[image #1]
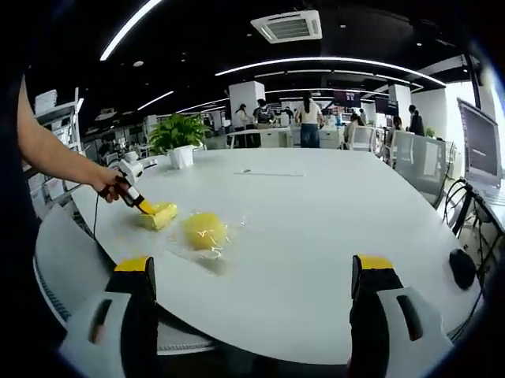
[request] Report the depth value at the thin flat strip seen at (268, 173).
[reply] 0.67 m
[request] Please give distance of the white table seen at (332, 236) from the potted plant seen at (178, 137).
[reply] 0.86 m
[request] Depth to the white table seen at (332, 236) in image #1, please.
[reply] 0.28 m
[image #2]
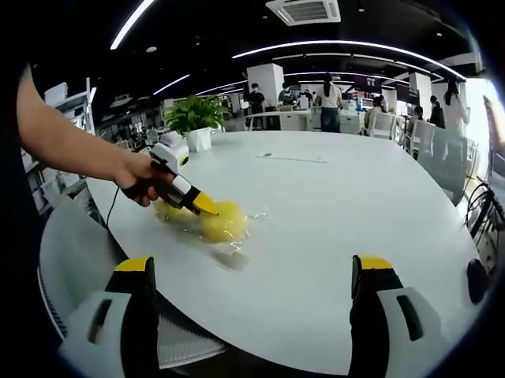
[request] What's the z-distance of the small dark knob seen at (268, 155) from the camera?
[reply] 0.68 m
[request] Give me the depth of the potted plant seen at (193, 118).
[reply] 0.78 m
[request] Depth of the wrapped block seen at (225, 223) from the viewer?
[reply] 0.27 m
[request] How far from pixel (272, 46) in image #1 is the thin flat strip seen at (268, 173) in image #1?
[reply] 3.37 m
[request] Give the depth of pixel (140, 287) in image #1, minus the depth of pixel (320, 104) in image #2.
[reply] -2.38 m
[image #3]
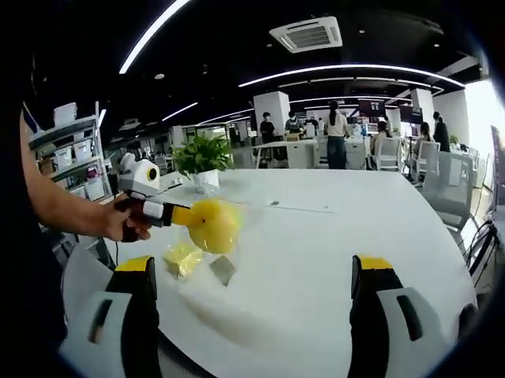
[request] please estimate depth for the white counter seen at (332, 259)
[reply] 0.33 m
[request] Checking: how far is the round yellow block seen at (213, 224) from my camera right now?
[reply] 0.22 m
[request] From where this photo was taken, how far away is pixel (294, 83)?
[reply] 4.19 m
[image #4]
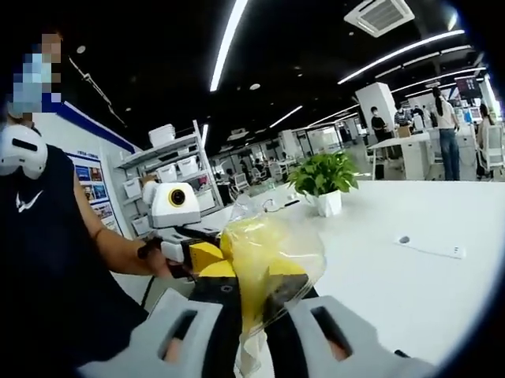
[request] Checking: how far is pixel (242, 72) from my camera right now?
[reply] 2.44 m
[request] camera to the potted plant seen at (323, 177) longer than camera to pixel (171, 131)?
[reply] no
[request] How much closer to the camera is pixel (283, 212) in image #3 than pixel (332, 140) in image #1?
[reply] 2.19 m
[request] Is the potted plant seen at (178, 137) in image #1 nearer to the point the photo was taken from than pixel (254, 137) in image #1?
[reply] yes
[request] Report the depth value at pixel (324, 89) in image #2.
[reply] 2.21 m
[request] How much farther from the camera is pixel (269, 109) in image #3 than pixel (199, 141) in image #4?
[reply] 2.72 m
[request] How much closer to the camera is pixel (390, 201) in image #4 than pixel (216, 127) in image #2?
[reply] 0.24 m
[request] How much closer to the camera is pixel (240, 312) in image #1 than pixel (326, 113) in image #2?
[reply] 2.18 m
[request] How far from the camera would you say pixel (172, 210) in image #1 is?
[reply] 0.39 m
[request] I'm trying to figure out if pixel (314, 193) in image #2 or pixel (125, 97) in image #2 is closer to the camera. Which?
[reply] pixel (314, 193) in image #2
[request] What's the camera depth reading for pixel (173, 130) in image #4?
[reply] 2.41 m
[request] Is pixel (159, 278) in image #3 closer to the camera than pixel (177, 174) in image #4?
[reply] yes
